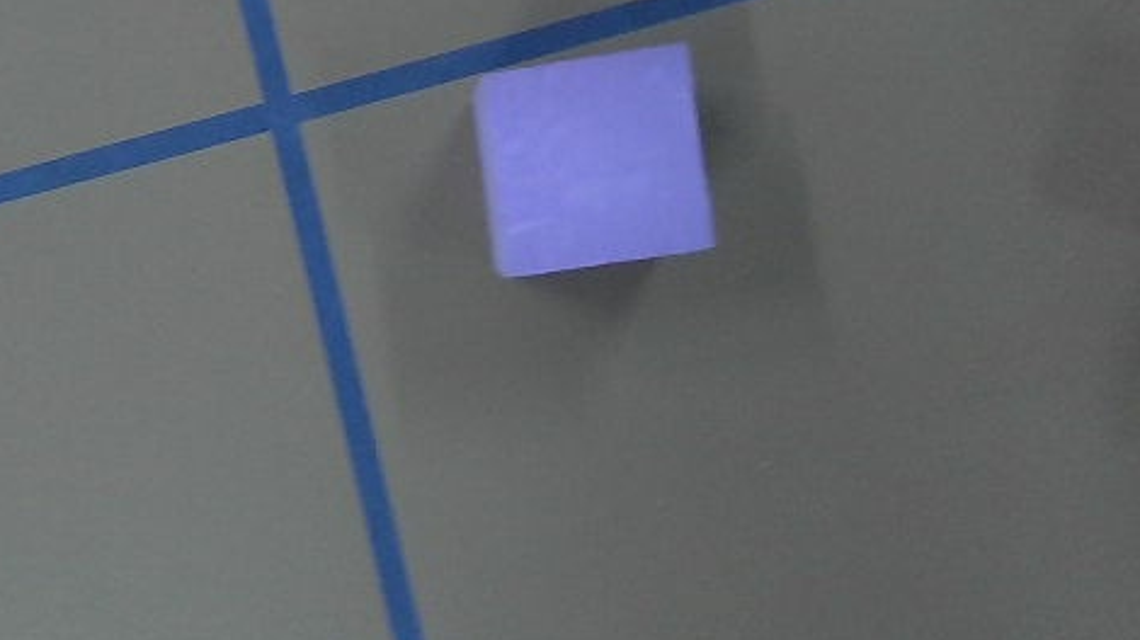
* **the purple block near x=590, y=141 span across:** 6.3 cm
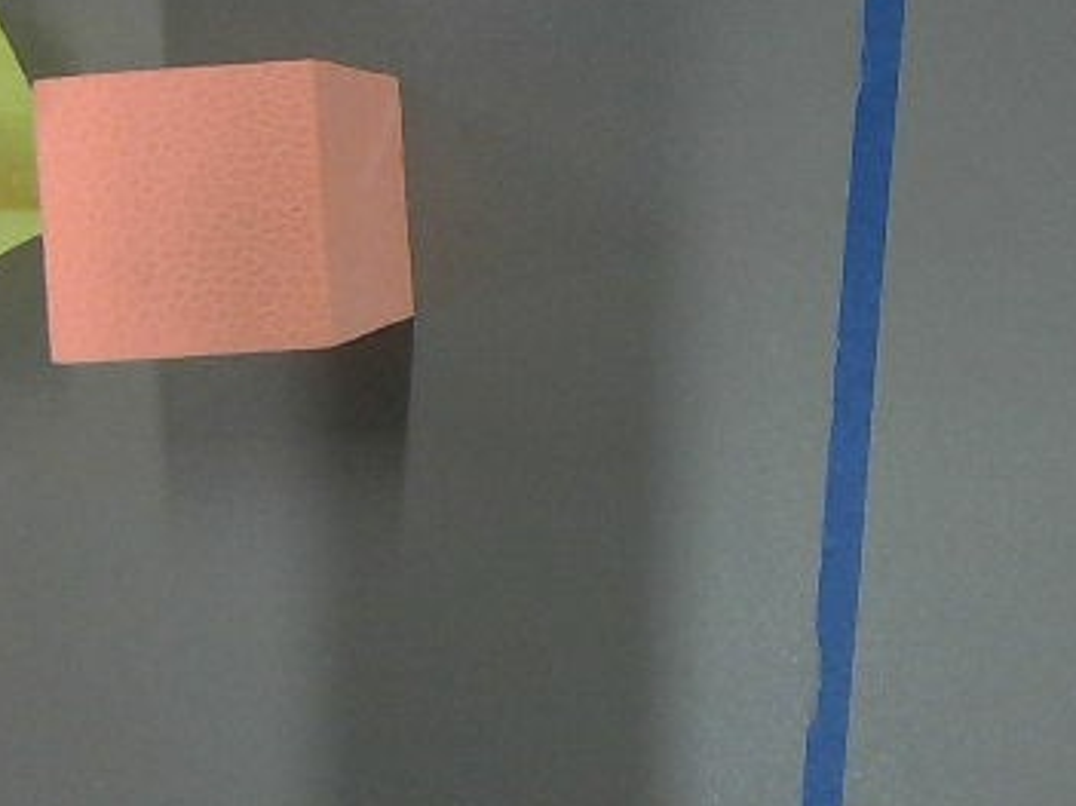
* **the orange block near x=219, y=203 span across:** 7.9 cm
